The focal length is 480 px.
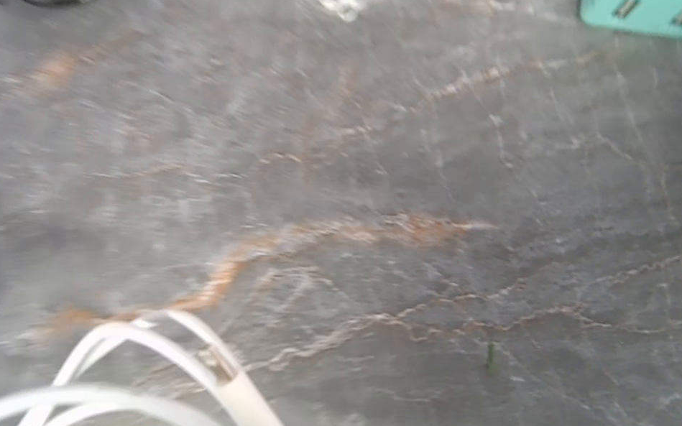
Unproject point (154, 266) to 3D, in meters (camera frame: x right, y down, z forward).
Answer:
(-0.074, 0.020, 0.183)

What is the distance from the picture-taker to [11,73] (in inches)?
7.89

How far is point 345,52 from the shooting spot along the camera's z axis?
196mm

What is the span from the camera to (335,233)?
0.600 ft

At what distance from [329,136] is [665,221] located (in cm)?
11.9

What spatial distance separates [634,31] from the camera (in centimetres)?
19.0

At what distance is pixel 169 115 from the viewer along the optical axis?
194 millimetres

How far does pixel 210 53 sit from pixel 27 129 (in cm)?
8.6

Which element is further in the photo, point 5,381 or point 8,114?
point 8,114

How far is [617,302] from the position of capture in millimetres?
176

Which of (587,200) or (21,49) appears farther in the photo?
(21,49)

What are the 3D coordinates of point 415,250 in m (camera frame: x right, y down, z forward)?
(0.026, 0.013, 0.181)

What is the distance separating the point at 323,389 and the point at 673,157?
0.470 feet

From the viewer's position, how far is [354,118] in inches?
7.51

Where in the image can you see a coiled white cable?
(67, 409)

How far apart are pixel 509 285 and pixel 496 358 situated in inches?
0.95

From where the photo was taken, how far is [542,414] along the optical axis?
16.9 centimetres
